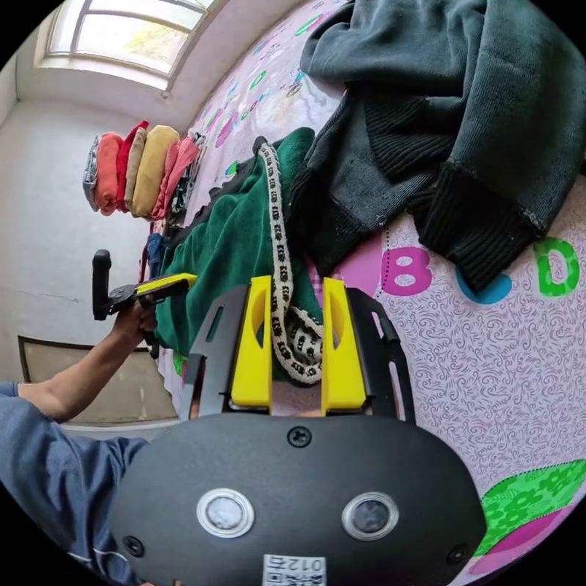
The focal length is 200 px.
The z-distance from the camera to the spot at (304, 235) is 24.4 cm.
In this image, the depth of the spot at (375, 148) is roughly 18.4 cm.
From the lens, the spot at (386, 243) is about 19.2 cm away.
The estimated depth of the spot at (179, 186) from the camera is 78.5 cm.
Along the camera's viewing axis, the spot at (437, 321) is 15.2 cm out.
The spot at (426, 426) has a depth from the camera of 14.3 cm.
The spot at (412, 356) lies at roughly 16.5 cm from the camera.
